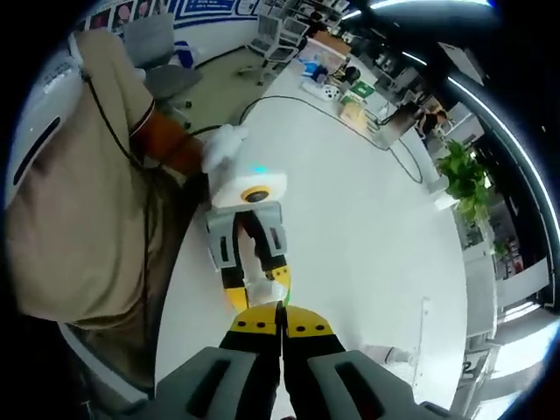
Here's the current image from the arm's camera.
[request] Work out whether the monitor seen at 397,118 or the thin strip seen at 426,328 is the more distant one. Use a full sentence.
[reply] As for the monitor seen at 397,118 and the thin strip seen at 426,328, the farther away is the monitor.
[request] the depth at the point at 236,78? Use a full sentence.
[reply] The depth of the point at 236,78 is 1707 mm.
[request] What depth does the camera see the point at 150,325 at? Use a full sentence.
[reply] Seen from the camera, the point at 150,325 lies at a depth of 185 mm.
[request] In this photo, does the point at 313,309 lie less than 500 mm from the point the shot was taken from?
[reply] Yes.
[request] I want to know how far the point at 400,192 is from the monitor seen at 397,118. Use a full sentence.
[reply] The estimated distance from the monitor seen at 397,118 to the point at 400,192 is 272 mm.
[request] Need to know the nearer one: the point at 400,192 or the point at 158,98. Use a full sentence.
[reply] Looking at the point at 400,192 and the point at 158,98, the camera sits closer to the point at 400,192.
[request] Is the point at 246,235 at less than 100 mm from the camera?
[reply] No.
